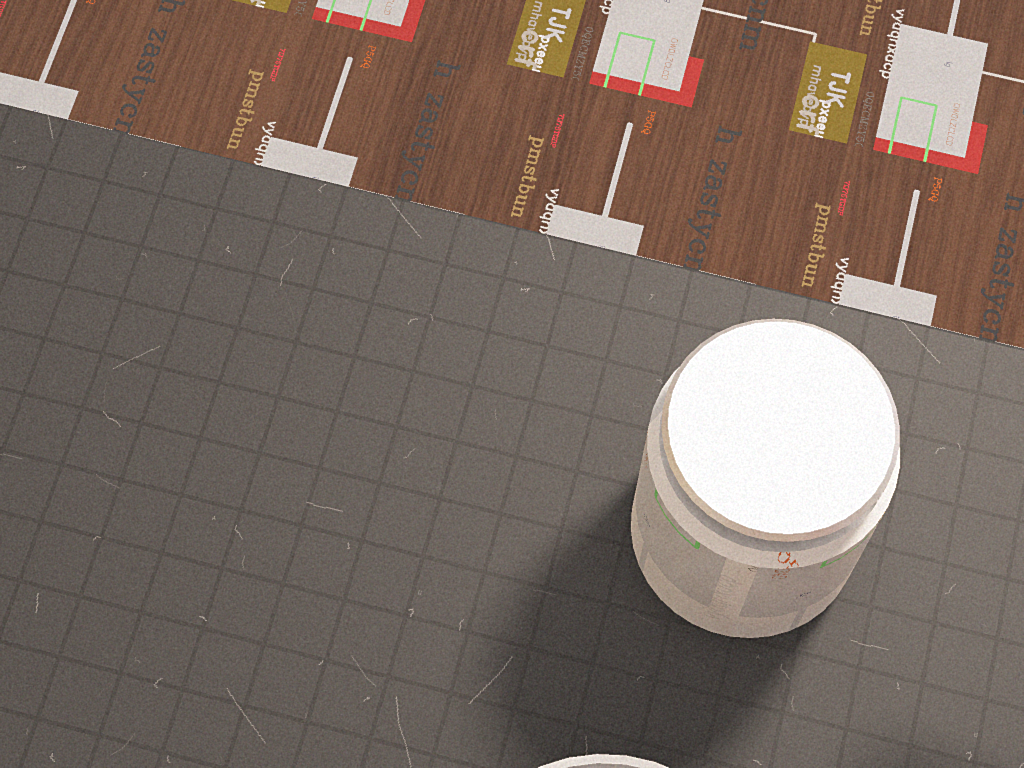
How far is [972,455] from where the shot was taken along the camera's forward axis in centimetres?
77.9

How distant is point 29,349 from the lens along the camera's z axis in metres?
0.79

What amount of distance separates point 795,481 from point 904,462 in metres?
0.13

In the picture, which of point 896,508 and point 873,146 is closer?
point 896,508

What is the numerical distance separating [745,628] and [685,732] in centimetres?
4.3

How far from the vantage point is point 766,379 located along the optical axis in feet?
2.20

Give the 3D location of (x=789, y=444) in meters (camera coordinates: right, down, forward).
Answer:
(0.088, 0.019, 0.663)

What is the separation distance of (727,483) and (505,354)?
0.518 ft

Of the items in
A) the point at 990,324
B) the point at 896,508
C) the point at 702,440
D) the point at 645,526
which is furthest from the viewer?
the point at 990,324

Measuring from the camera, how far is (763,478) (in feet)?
2.16

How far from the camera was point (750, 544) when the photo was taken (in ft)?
2.17

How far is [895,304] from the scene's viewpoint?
1.66 m

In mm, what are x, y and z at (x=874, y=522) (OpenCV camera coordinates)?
(116, 44, 674)

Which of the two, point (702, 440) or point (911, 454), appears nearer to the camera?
point (702, 440)

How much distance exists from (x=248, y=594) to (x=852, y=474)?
229mm

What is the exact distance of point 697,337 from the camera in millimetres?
796

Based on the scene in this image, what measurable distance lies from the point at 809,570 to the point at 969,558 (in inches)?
4.49

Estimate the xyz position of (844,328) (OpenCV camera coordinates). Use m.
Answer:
(0.126, -0.021, 0.798)

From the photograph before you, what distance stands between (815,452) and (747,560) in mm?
41

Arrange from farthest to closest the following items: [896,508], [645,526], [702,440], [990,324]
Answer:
1. [990,324]
2. [896,508]
3. [645,526]
4. [702,440]

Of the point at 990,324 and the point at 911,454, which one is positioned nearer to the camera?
the point at 911,454

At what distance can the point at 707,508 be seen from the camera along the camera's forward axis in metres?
0.66

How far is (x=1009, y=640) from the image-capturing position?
29.65 inches
